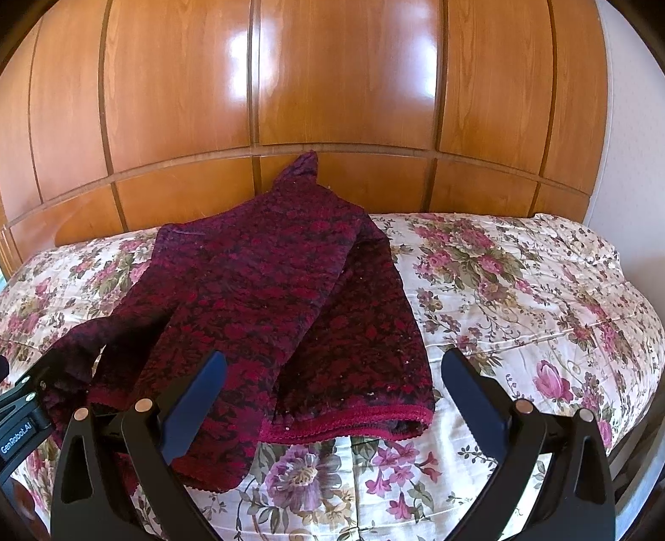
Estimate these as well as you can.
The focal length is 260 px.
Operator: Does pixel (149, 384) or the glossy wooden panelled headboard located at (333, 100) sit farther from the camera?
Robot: glossy wooden panelled headboard located at (333, 100)
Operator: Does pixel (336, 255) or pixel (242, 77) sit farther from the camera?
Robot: pixel (242, 77)
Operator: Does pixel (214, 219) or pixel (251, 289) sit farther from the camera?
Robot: pixel (214, 219)
